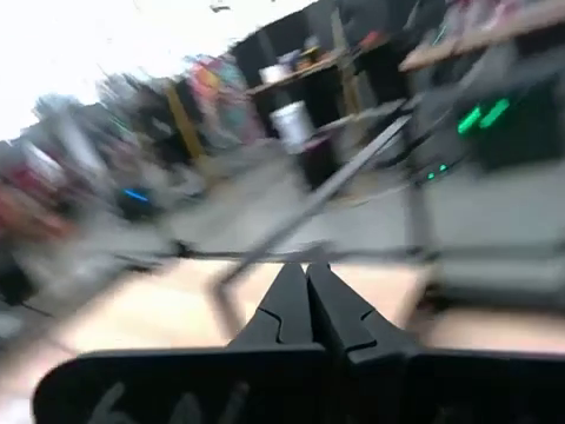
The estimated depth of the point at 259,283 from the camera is 41.8 centimeters.
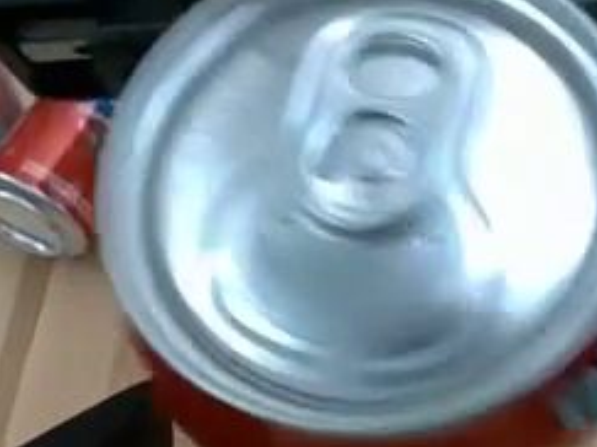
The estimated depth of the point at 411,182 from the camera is 8.6 centimeters.
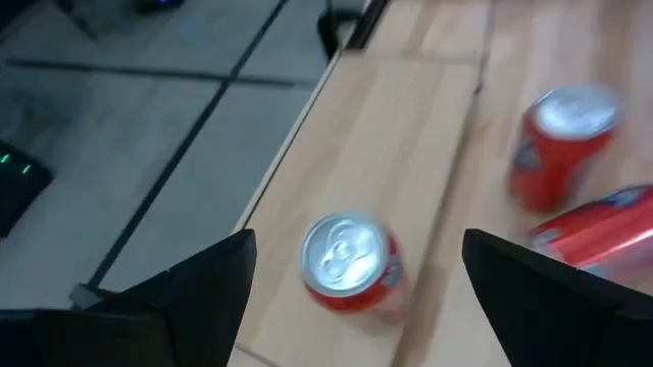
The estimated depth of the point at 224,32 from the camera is 239.3 centimeters.
